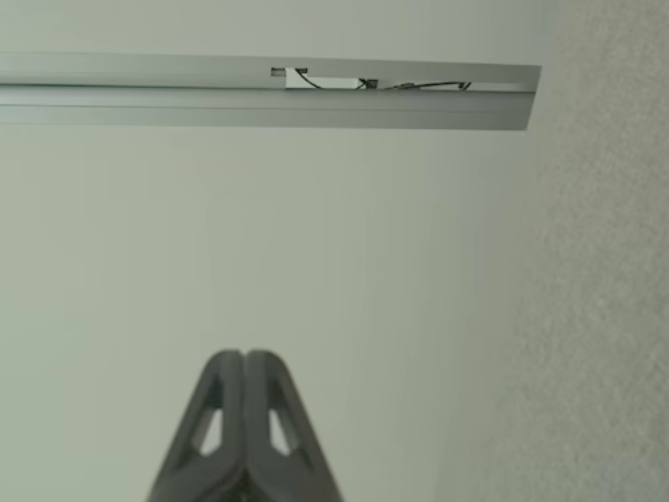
The extra depth of the surface at [220, 127] over the surface at [584, 103] is 36.7 cm.
Seen from the camera, of the surface at [418, 103] and the surface at [585, 328] the further one is the surface at [418, 103].
Depth comparison of the surface at [573, 205] and the surface at [256, 61]: the farther is the surface at [256, 61].
